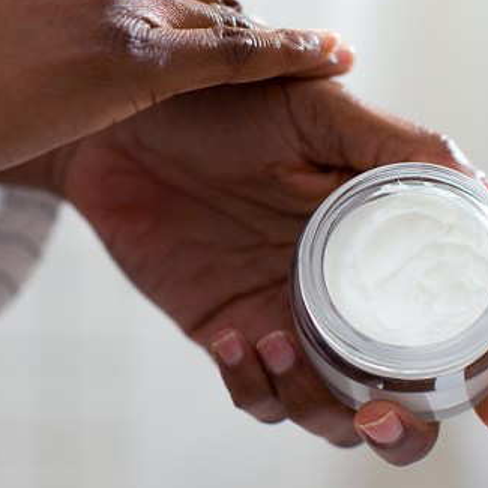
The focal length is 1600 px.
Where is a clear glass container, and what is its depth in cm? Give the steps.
Pixel: (421, 364)
Edge pixels: (400, 165), (427, 418)
Apparent size = √((427 − 400)² + (418 − 165)²) = 254 px
True size ≈ 7.2 cm
Distance = focal length × true size / apparent size = 1600 × 7.2 / 254 = 45.4 cm
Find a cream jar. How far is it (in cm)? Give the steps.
Pixel: (412, 289)
Edge pixels: (394, 165), (433, 418)
Apparent size = √((433 − 394)² + (418 − 165)²) = 256 px
True size ≈ 7.2 cm
Distance = focal length × true size / apparent size = 1600 × 7.2 / 256 = 45.0 cm
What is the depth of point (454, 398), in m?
0.45
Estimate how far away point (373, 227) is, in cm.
46.5
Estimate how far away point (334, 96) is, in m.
0.51
